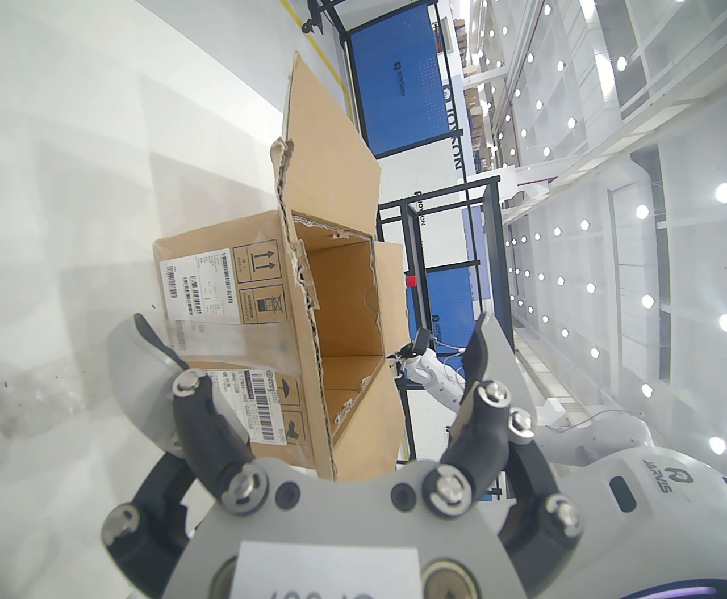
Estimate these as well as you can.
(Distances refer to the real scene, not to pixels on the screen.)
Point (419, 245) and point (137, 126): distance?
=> roughly 4 ft
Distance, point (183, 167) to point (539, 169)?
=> 17 ft
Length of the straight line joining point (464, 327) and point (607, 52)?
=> Roughly 13 ft in a straight line.
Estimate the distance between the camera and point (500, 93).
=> Depth: 15 ft.
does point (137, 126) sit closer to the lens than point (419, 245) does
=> Yep.
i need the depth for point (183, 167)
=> 1 ft from the camera.
